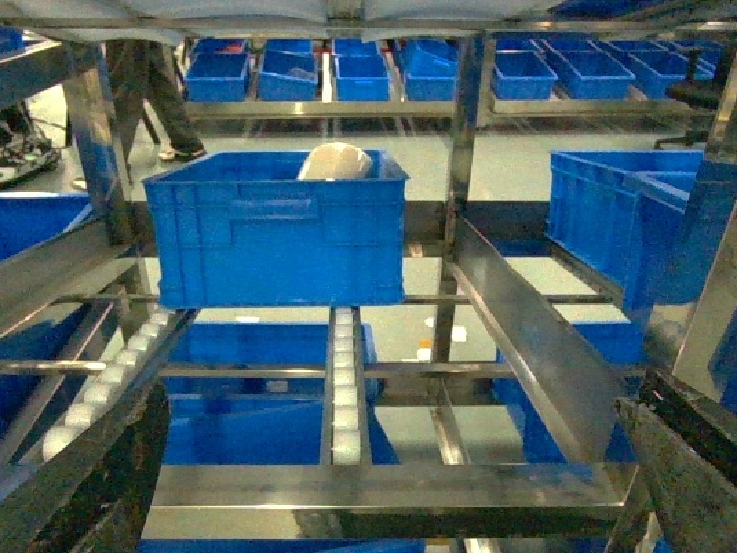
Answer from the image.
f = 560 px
Estimate depth: the spot at pixel 714,2. (in centimeters)
Answer:
roughly 60.8 cm
Please tell me the depth of the spot at pixel 635,188 as seen from the camera. (in centimeters)
Answer:
roughly 68.8 cm
How far is the spot at pixel 132,472 from where the picture was taken, in centimeters?
Answer:
roughly 8.3 cm
Find the distance between the spot at pixel 167,229 and the camera. (in centimeters)
Answer:
roughly 66.4 cm
Report the point-to-point distance between the spot at pixel 167,229 and the spot at pixel 635,188. (in centimeters)
Answer:
roughly 57.0 cm
Compute the depth of the spot at pixel 664,19 in camera coordinates. (in centimeters)
Answer:
roughly 73.2 cm
For this image, determine the depth of the spot at pixel 327,476. (in centimeters)
Answer:
roughly 42.9 cm
